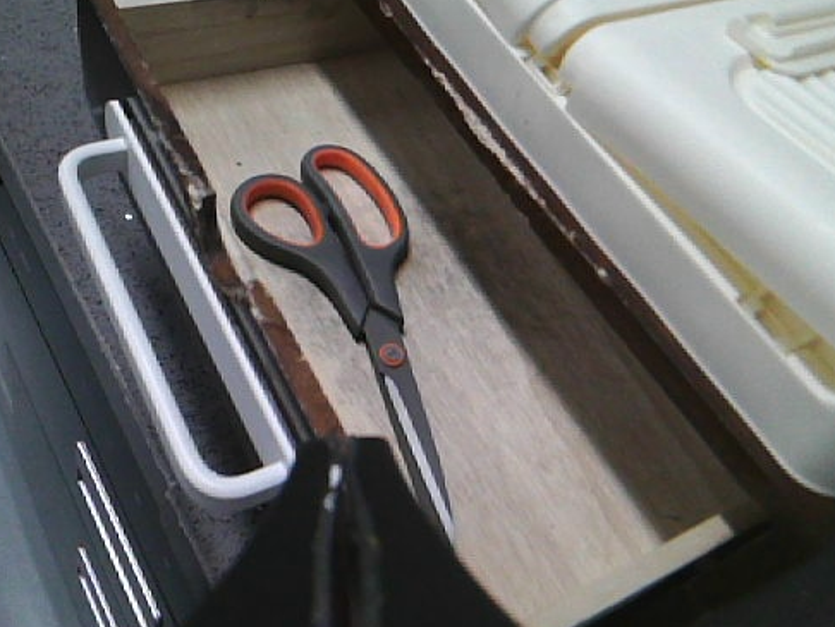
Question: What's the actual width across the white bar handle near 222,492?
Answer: 3.5 cm

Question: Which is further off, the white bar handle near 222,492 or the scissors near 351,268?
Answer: the scissors

